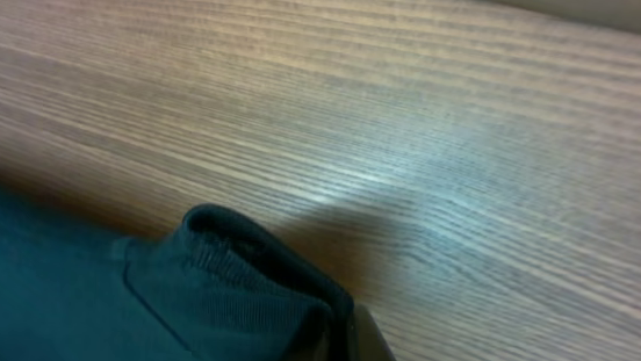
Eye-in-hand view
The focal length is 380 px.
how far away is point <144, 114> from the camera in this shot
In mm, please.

Estimated at 274 mm.

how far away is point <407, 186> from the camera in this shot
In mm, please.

Estimated at 233 mm.

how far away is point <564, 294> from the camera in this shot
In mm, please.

Estimated at 207 mm.

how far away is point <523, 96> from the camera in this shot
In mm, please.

Estimated at 228 mm.

